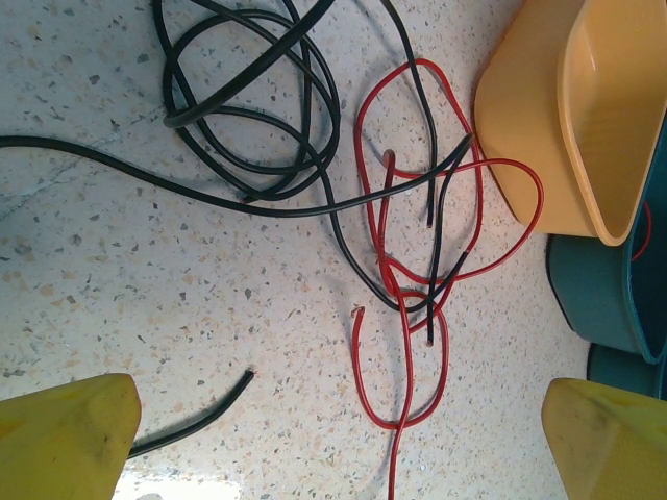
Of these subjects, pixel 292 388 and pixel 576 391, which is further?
pixel 292 388

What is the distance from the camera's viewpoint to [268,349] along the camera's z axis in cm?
17.9

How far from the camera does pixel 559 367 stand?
1.273 ft

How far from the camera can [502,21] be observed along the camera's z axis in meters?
0.301

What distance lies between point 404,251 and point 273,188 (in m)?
0.095

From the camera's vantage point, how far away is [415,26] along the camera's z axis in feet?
0.778

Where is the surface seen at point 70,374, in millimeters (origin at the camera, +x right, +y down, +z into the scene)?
(-86, 41, 131)

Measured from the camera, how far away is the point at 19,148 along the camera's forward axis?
0.121m

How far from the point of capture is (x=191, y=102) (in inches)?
5.89

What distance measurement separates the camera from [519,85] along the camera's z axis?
24.1 centimetres

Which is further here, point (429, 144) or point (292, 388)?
point (429, 144)

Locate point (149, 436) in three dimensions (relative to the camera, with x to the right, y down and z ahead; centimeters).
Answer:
(-6.8, 6.9, 14.8)

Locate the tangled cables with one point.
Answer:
[336, 120]

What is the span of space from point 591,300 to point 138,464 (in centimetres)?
34.6

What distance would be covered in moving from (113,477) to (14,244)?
7.9 centimetres

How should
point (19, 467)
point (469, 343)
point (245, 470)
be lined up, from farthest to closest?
point (469, 343) > point (245, 470) > point (19, 467)

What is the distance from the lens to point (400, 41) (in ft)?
0.753

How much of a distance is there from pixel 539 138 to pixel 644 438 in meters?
0.214
